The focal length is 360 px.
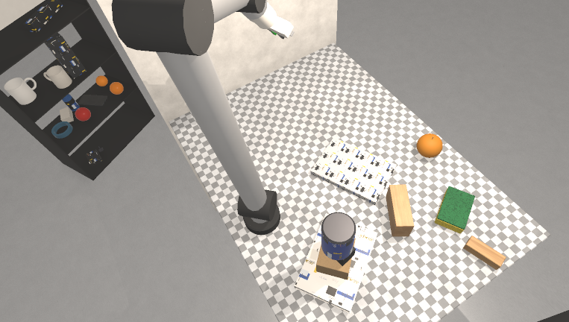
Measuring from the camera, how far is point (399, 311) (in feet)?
2.869

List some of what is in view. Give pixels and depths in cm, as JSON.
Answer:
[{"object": "block", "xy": [399, 211], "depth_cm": 94.2}, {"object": "book", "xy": [353, 170], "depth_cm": 108.8}, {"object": "can", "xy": [338, 235], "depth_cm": 75.3}, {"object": "sponge", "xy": [455, 209], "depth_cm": 96.9}]

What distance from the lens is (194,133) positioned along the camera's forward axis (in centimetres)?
124.8

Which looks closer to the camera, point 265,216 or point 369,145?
point 265,216

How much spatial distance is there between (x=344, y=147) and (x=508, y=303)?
1.070 metres

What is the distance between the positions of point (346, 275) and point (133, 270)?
4.158 ft

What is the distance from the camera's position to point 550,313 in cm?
148.5

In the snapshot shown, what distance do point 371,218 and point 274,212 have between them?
276 mm

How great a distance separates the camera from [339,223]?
76.7cm

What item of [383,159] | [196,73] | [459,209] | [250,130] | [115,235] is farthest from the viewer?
[115,235]

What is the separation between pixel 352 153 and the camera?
3.678 feet

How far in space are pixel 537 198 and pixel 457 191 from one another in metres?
1.092

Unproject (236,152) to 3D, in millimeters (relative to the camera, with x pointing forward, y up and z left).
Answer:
(666, 16, 90)

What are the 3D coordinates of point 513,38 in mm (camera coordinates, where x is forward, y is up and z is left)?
(2415, 834, -1557)

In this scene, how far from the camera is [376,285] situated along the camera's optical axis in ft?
2.994

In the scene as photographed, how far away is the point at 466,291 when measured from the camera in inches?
34.87

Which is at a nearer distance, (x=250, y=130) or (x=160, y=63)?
(x=160, y=63)

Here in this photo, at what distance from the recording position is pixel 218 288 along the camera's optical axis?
166.5cm
